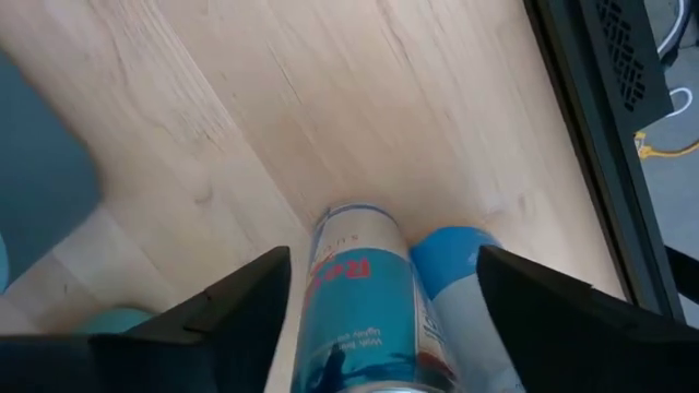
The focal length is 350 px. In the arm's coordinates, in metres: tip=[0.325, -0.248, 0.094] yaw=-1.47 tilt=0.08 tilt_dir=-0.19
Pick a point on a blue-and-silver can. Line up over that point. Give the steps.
Blue-and-silver can: at (360, 295)
Spot straight below the gripper: (365, 185)
Gap right in the image ≈ -0.007 m
Gap up in the image ≈ -0.012 m
Image right, in the arm's axes = (cos(yaw), sin(yaw)) = (cos(-1.47), sin(-1.47)) = (0.101, -0.995)
Image up, in the arm's axes = (-sin(yaw), cos(yaw)) = (0.995, 0.101)
Move = gap right × image right + gap up × image up = -0.007 × (0.101, -0.995) + (-0.012) × (0.995, 0.101) = (-0.013, 0.006) m
Target = tip + move = (0.325, -0.248) + (-0.013, 0.006) = (0.312, -0.242) m
Distance to move = √((-0.013)² + 0.006²) = 0.014 m
Lined up already (within 0.02 m)? 0.014 < 0.02, so yes
